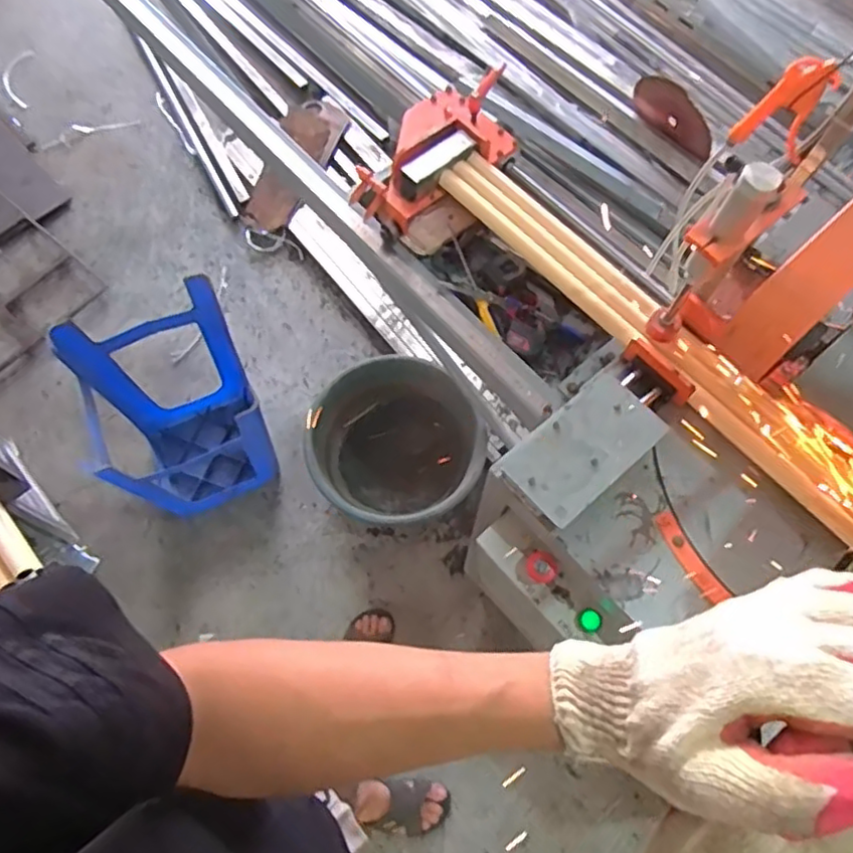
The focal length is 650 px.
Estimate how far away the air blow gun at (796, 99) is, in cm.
76.3
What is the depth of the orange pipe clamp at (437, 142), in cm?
105.7
